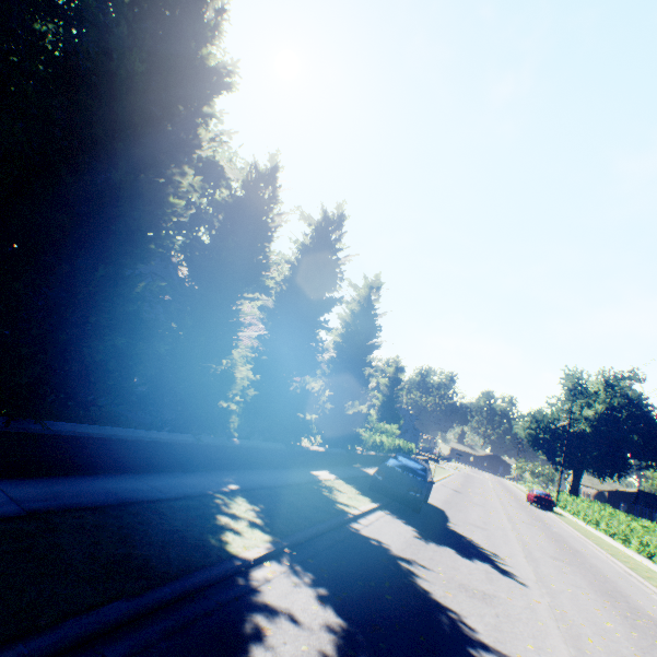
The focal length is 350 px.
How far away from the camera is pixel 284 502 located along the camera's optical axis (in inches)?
319

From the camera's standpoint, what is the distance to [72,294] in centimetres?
570

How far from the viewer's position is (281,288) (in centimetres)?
1394

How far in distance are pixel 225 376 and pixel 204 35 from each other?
7.54 metres

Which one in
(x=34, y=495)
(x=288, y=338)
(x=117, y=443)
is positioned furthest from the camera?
(x=288, y=338)

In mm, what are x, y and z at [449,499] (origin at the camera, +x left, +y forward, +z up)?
(-6593, 18961, -9301)

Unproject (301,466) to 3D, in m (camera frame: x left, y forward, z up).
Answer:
(1.06, 13.44, -5.33)

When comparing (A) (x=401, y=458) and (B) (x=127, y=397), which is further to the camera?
(A) (x=401, y=458)

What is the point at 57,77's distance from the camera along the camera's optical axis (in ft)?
20.7

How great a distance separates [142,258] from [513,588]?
1044 centimetres

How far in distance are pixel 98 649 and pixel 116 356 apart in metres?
4.32

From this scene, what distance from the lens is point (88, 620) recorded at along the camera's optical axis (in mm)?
2937

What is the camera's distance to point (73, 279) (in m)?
5.54

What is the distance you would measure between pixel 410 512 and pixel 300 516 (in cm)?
637

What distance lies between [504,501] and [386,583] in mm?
28163

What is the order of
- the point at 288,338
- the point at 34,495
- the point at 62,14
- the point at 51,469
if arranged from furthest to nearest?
1. the point at 288,338
2. the point at 62,14
3. the point at 51,469
4. the point at 34,495

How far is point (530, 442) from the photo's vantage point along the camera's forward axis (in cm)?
6214

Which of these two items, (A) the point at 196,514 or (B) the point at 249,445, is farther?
(B) the point at 249,445

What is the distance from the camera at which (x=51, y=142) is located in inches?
242

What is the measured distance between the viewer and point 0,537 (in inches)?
143

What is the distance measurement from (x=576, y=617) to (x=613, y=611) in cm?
229

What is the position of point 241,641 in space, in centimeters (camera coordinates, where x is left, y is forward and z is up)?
(87, 344, -311)

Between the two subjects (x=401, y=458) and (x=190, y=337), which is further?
(x=401, y=458)
